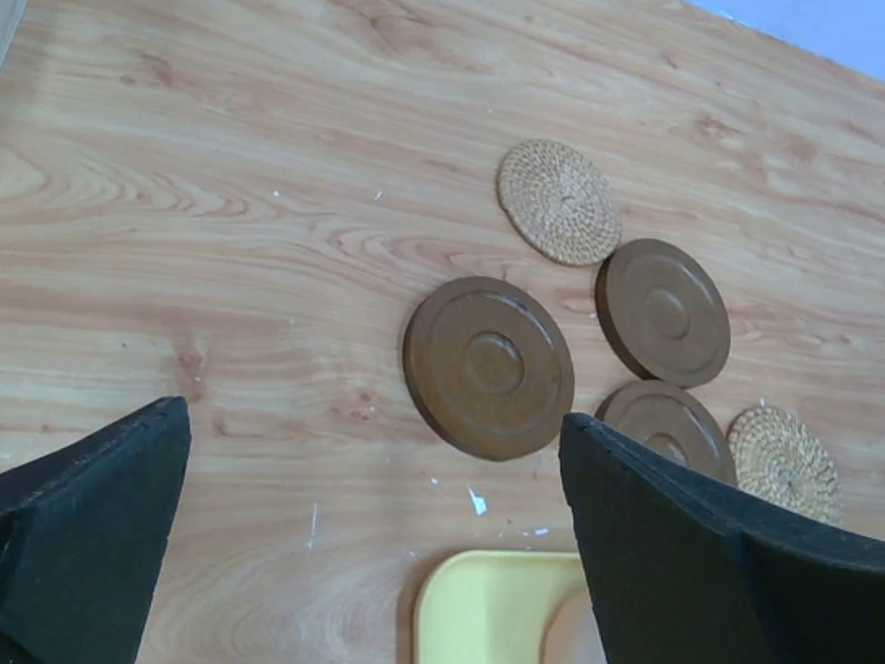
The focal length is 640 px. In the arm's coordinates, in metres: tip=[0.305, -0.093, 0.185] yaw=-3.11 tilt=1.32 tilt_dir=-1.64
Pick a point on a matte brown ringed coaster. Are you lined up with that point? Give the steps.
Matte brown ringed coaster: at (486, 357)
Going straight down, the gripper lands at: (241, 522)
Offset right in the picture ≈ 0.129 m
Offset up in the picture ≈ 0.102 m
Picture right, in the arm's axes = (cos(yaw), sin(yaw)) = (cos(-3.11), sin(-3.11)) = (-1.000, -0.032)
Picture up, in the arm's axes = (-sin(yaw), cos(yaw)) = (0.032, -1.000)
Move = offset right × picture right + offset up × picture up = 0.129 × (-1.000, -0.032) + 0.102 × (0.032, -1.000) = (-0.126, -0.106) m
New position = tip + move = (0.305, -0.093) + (-0.126, -0.106) = (0.179, -0.199) m
Length of the move = √((-0.126)² + (-0.106)²) = 0.165 m
Lined up (within 0.02 m)? 0.165 ≥ 0.02, so no
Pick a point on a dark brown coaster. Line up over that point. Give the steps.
Dark brown coaster: at (660, 304)
Going straight down, the gripper lands at: (241, 522)
Offset right in the picture ≈ 0.268 m
Offset up in the picture ≈ 0.166 m
Picture right, in the arm's axes = (cos(yaw), sin(yaw)) = (cos(-3.11), sin(-3.11)) = (-1.000, -0.032)
Picture up, in the arm's axes = (-sin(yaw), cos(yaw)) = (0.032, -1.000)
Move = offset right × picture right + offset up × picture up = 0.268 × (-1.000, -0.032) + 0.166 × (0.032, -1.000) = (-0.263, -0.175) m
New position = tip + move = (0.305, -0.093) + (-0.263, -0.175) = (0.042, -0.268) m
Length of the move = √((-0.263)² + (-0.175)²) = 0.316 m
Lined up to begin with (within 0.02 m)? 0.316 ≥ 0.02, so no
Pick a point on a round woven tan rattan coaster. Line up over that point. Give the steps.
Round woven tan rattan coaster: at (554, 195)
Going straight down, the gripper lands at: (241, 522)
Offset right in the picture ≈ 0.187 m
Offset up in the picture ≈ 0.233 m
Picture right, in the arm's axes = (cos(yaw), sin(yaw)) = (cos(-3.11), sin(-3.11)) = (-1.000, -0.032)
Picture up, in the arm's axes = (-sin(yaw), cos(yaw)) = (0.032, -1.000)
Move = offset right × picture right + offset up × picture up = 0.187 × (-1.000, -0.032) + 0.233 × (0.032, -1.000) = (-0.180, -0.239) m
New position = tip + move = (0.305, -0.093) + (-0.180, -0.239) = (0.125, -0.332) m
Length of the move = √((-0.180)² + (-0.239)²) = 0.299 m
Lined up to begin with (within 0.02 m)? 0.299 ≥ 0.02, so no
